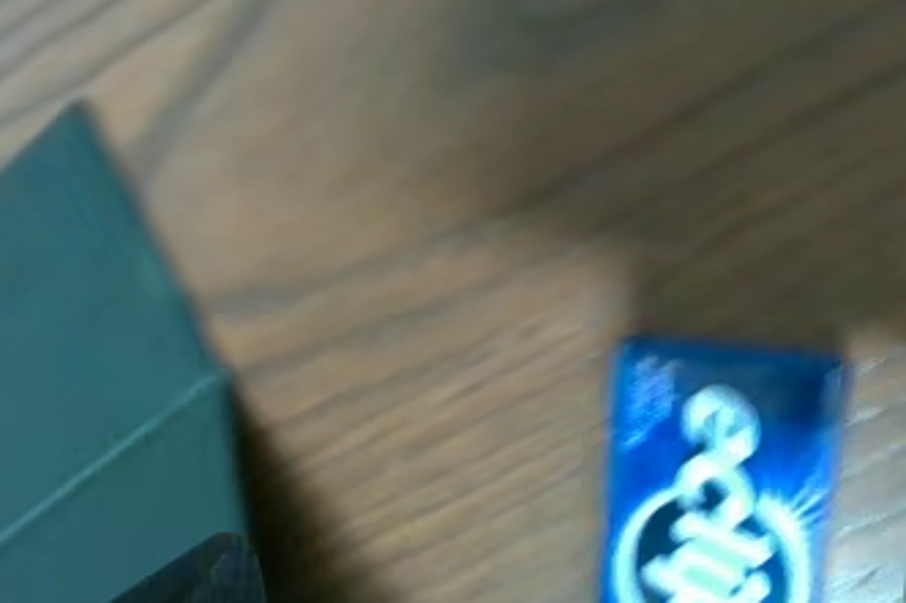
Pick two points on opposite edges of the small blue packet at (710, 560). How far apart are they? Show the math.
Real span ~ 3.6 cm
Opposite edges: (601, 552), (824, 570)
Apparent span = sqrt((824 - 601)**2 + (570 - 552)**2) = 224 px
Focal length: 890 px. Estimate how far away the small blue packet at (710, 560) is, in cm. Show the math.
Distance = focal length * real span / apparent span = 890 * 3.6 / 224 = 14.3 cm
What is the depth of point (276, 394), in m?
0.197
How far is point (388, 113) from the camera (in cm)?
18.9
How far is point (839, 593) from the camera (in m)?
0.159
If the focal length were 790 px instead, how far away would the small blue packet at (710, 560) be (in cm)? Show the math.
Distance = focal length * real span / apparent span = 790 * 3.6 / 224 = 12.7 cm
